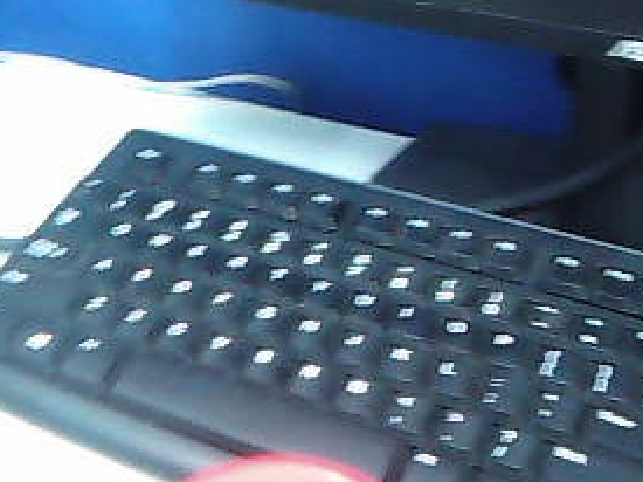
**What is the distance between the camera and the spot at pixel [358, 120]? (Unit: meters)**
0.589 meters

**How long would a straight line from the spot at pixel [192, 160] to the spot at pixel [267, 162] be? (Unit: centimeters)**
3.5 centimeters

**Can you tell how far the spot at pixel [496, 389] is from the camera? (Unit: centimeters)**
38.1 centimeters

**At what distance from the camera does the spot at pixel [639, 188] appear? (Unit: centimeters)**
41.7 centimeters

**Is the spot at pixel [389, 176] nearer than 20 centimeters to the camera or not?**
nope

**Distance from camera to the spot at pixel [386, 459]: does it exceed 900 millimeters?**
nope

